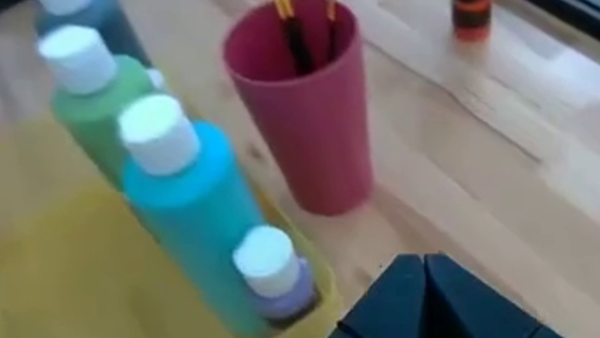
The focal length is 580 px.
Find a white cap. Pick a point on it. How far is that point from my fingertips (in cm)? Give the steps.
Where the fingertips would meet: at (433, 283), depth ~ 10.9 cm
White cap: at (157, 129), depth ~ 22.3 cm
Forward = object depth - fingertip depth = 22.3 - 10.9 = 11.4 cm
Right of the fingertips ~ -9.6 cm
Down from the fingertips ~ -4.0 cm
Straight-line distance = sqrt(forward**2 + right**2 + down**2) = sqrt(11.4**2 + (-9.6)**2 + (-4.0)**2) = 15.4 cm
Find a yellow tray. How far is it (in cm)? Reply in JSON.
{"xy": [71, 319], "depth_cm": 36.5}
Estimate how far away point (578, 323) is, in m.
0.325
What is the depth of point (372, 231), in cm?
38.0
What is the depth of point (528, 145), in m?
0.408
